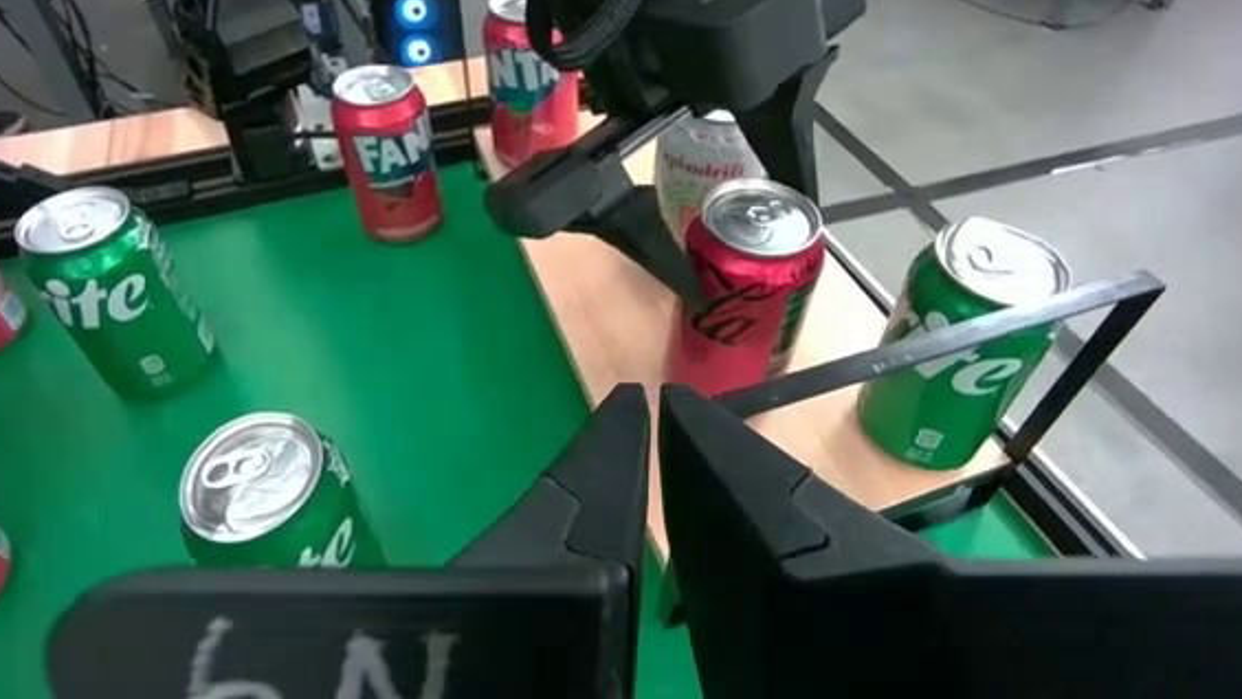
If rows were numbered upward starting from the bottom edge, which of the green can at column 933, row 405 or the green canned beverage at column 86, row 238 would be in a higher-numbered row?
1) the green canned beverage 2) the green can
1
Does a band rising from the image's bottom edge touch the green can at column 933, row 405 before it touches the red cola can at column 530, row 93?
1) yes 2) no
1
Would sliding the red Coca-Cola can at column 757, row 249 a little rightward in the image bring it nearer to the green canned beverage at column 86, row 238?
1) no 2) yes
1
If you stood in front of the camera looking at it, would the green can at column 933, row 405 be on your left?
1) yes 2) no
1
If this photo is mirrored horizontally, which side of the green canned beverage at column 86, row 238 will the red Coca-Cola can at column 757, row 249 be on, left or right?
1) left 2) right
1
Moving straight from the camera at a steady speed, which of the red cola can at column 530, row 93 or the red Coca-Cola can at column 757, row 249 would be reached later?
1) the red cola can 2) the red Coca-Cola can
1
